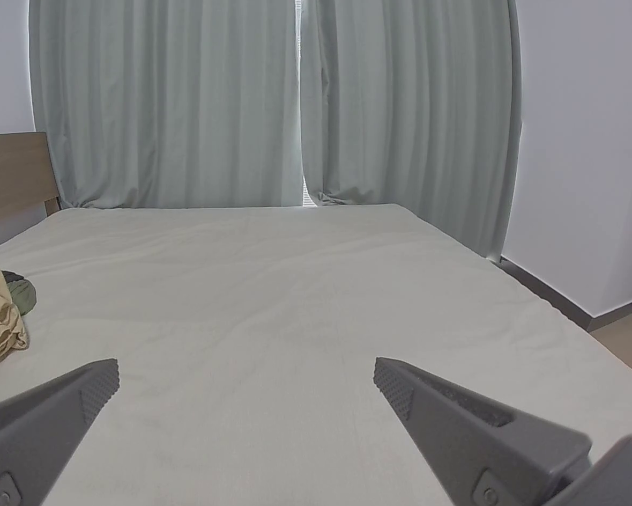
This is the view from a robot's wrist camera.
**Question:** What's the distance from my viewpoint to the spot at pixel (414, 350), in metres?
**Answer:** I'd say 0.518 metres.

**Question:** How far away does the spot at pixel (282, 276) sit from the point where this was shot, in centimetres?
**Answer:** Roughly 75.1 centimetres from the viewpoint.

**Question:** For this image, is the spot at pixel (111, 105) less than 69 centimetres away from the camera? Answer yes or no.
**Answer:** No

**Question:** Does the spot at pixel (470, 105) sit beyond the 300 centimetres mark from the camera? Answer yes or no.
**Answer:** No

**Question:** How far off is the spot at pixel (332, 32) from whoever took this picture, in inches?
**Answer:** Looks like 44.2 inches.

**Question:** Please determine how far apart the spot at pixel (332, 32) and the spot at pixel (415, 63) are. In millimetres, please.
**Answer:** Close to 471 millimetres.

